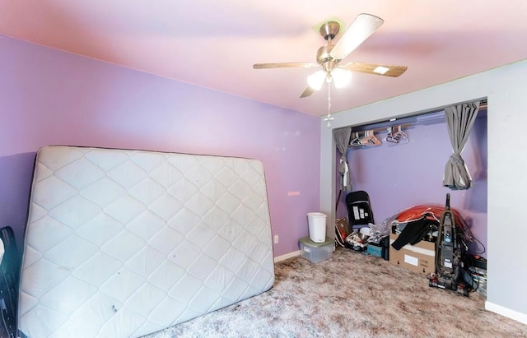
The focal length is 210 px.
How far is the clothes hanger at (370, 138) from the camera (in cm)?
382.8
